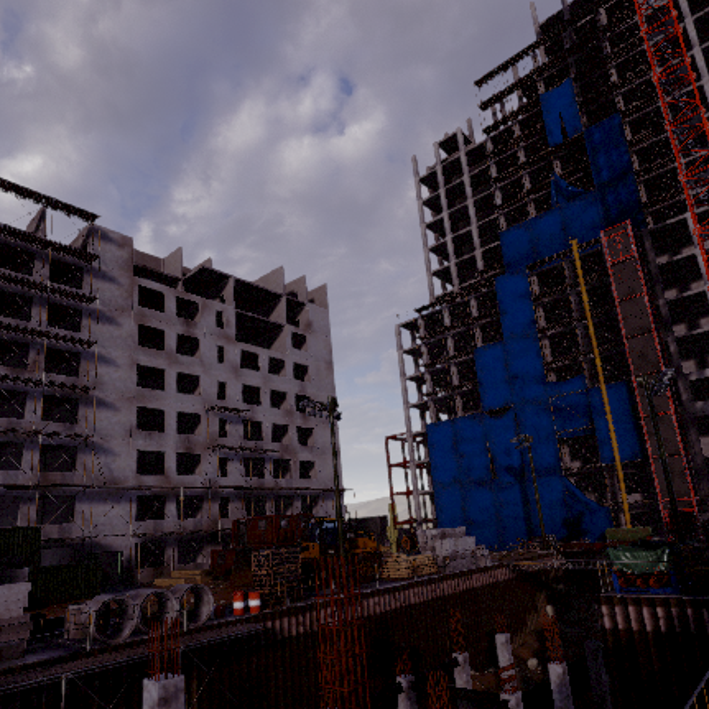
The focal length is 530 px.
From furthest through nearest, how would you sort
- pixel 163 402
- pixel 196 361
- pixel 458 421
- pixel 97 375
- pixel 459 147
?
pixel 459 147, pixel 458 421, pixel 196 361, pixel 163 402, pixel 97 375

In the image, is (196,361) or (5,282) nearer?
(5,282)

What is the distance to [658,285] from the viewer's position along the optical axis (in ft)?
185

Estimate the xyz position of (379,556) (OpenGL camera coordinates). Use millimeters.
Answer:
(1567, -13307, -33362)

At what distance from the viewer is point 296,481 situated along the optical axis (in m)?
58.8

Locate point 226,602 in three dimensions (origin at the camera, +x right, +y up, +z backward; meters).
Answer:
(-6.95, -13.47, -26.90)

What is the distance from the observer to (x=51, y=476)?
39119 millimetres

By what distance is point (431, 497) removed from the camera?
72262 millimetres

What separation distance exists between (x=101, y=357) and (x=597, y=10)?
2850 inches

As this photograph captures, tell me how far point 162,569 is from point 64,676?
31.3m

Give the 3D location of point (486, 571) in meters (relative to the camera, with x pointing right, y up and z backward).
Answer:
(9.87, -16.51, -38.89)

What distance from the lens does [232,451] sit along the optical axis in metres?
53.1

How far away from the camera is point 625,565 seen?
22.0 meters

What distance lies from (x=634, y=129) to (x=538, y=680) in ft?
207

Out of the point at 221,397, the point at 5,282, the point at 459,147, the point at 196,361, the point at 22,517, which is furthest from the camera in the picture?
the point at 459,147

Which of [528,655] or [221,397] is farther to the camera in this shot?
[221,397]

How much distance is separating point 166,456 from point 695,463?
49.8 m

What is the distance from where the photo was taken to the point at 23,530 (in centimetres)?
3210

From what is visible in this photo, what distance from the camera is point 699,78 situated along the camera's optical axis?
6643 centimetres

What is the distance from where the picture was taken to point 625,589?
72.0 feet

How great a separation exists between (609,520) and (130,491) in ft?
151

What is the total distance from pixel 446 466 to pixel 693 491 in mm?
25727

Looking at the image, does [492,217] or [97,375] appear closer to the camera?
[97,375]
